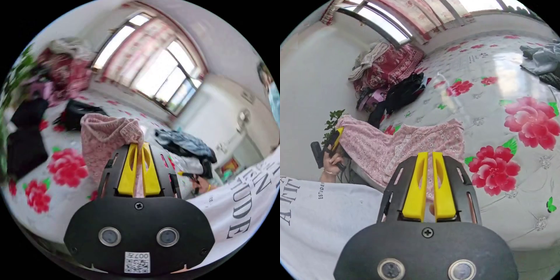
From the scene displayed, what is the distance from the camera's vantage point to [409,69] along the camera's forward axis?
4.337 feet

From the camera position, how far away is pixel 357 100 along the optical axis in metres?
1.334

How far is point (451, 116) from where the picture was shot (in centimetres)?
43.7

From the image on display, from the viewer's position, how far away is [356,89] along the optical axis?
1287 mm

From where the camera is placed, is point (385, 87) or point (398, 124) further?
point (385, 87)

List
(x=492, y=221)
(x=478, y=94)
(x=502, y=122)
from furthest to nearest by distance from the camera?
(x=478, y=94), (x=502, y=122), (x=492, y=221)

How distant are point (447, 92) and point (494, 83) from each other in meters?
0.269

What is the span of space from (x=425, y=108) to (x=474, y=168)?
1.504 ft

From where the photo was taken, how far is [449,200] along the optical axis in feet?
0.198

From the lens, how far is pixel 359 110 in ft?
4.388

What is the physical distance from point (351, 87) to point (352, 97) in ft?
0.583

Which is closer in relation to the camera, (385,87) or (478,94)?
(478,94)

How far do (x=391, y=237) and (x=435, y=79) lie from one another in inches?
36.29

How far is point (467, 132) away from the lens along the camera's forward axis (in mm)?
347

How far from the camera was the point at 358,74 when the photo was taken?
1.116 m

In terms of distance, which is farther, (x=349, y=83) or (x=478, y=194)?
(x=349, y=83)

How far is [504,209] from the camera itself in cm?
15.4

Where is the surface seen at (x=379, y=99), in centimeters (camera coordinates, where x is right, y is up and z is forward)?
(-50.8, 52.7, 117.9)

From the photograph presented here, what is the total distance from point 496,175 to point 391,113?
932 millimetres

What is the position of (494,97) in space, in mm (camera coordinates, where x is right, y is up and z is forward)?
(309, 189, 338)

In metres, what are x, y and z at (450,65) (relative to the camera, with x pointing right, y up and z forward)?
(0.264, 0.687, 0.767)

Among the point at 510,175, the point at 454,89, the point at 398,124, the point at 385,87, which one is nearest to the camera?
the point at 510,175

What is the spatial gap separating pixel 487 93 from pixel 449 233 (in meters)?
0.515
